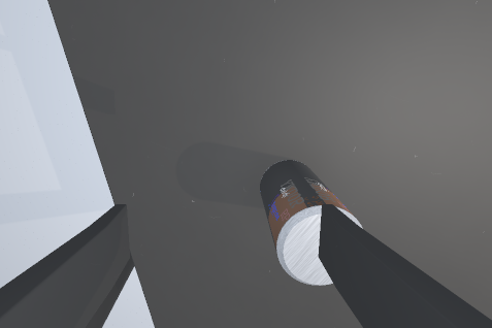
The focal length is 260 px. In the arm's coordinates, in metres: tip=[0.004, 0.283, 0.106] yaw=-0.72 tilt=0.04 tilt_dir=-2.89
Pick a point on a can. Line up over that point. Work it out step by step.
Can: pixel (297, 218)
Going straight down, the gripper lands at: (228, 136)
Offset right in the image ≈ 0.051 m
Offset up in the image ≈ -0.034 m
Image right, in the arm's axes = (cos(yaw), sin(yaw)) = (cos(-0.72), sin(-0.72)) = (0.752, -0.659)
Image up, in the arm's axes = (-sin(yaw), cos(yaw)) = (0.659, 0.752)
Move = offset right · image right + offset up · image up = 0.051 · (0.752, -0.659) + (-0.034) · (0.659, 0.752) = (0.016, -0.059) m
New position = tip + move = (0.004, 0.283) + (0.016, -0.059) = (0.020, 0.224) m
Distance to move = √(0.016² + (-0.059)²) = 0.061 m
Lined up already (within 0.02 m)? 0.061 ≥ 0.02, so no
